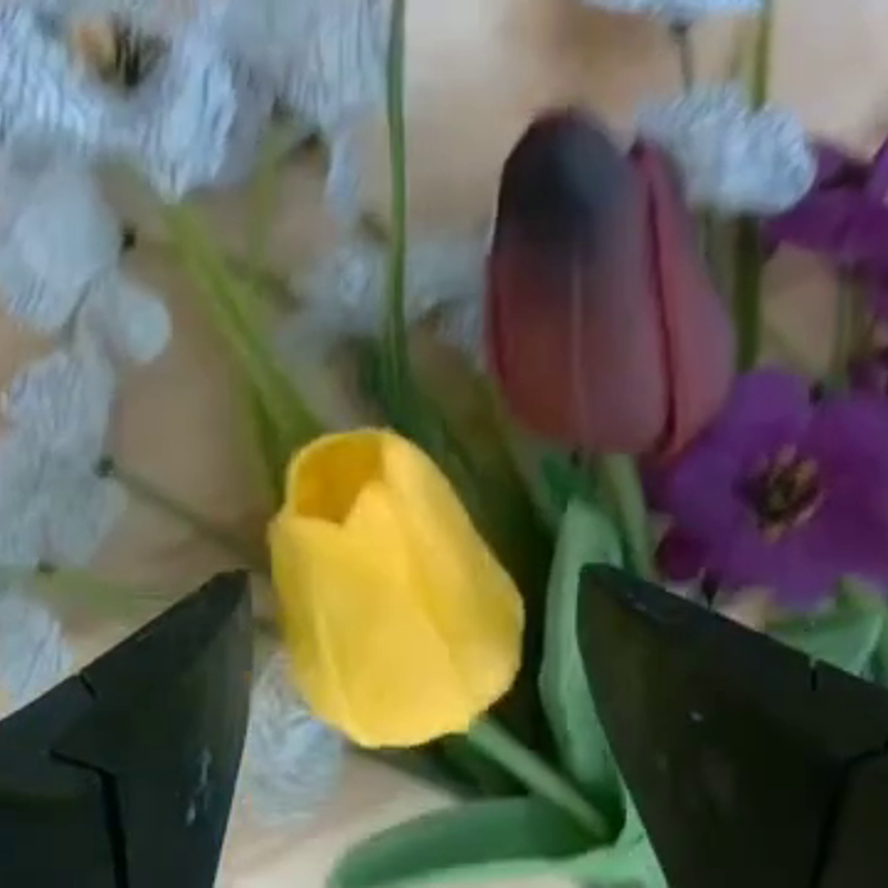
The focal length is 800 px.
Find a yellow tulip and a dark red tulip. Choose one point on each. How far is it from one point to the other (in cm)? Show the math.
Yellow tulip: pixel (381, 580), depth: about 9.9 cm
Dark red tulip: pixel (590, 282), depth: about 10.1 cm
Offset across the image: about 4.6 cm
Depth offset = 10.1 - 9.9 = 0.2 cm
Distance = sqrt(offset across the image^2 + depth offset^2) = sqrt(4.6^2 + 0.2^2) = 4.6 cm
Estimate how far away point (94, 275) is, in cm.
11.3
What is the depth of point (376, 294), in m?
0.136
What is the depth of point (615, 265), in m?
0.100
